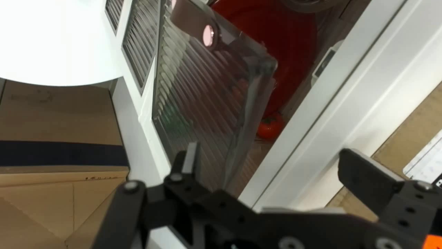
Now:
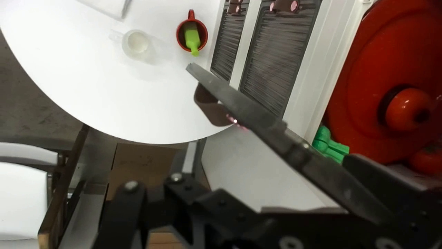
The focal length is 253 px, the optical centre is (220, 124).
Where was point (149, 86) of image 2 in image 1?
[28, 19]
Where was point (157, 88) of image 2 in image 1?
[39, 21]
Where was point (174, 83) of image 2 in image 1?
[61, 19]
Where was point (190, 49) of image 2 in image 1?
out of view
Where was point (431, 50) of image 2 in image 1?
[275, 40]
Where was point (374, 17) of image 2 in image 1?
[222, 7]
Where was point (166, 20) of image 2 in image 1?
out of view
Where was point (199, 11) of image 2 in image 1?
out of view
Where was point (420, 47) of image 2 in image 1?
[266, 37]
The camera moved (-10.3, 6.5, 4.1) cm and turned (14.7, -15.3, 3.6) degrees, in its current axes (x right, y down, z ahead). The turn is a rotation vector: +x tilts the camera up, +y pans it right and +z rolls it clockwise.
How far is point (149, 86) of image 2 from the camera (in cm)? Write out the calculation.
In image 1: (28, 19)
Lens distortion: small
Corrected for the turn = (28, 19) rotated by (-14.7, 15.3, -3.6) degrees = (123, 106)
Parallax in x = 123 - 149 = -26 px
Pixels from centre = 123 - 220 = -97 px
Depth = (focal length * move right - pixels from centre * move ahead) / parallax = (253 * (-10.3) - (-97) * 4.1) / (-26) = (-2605.9 - (-397.7)) / (-26) = -2208.2 / (-26) = 84.9 cm
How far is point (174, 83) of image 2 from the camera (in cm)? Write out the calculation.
In image 1: (61, 19)
Lens distortion: small
Corrected for the turn = (61, 19) rotated by (-14.7, 15.3, -3.6) degrees = (147, 103)
Parallax in x = 147 - 174 = -27 px
Pixels from centre = 147 - 220 = -73 px
Depth = (focal length * move right - pixels from centre * move ahead) / parallax = (253 * (-10.3) - (-73) * 4.1) / (-27) = (-2605.9 - (-299.3)) / (-27) = -2306.6 / (-27) = 85.4 cm
